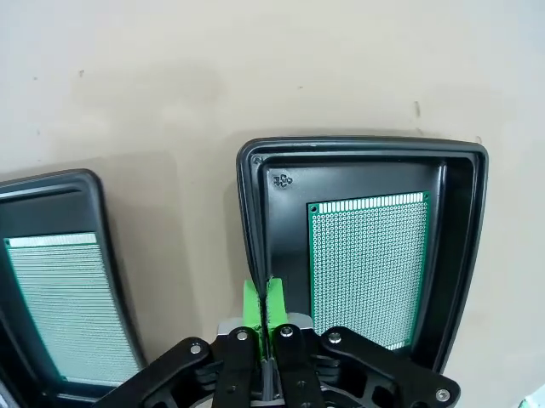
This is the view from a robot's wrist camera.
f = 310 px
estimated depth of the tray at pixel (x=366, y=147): 137 millimetres
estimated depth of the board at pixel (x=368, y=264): 168 millimetres
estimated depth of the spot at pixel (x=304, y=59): 146 millimetres
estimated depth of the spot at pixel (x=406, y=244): 168 millimetres
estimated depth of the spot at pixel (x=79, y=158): 141 millimetres
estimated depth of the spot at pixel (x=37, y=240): 144 millimetres
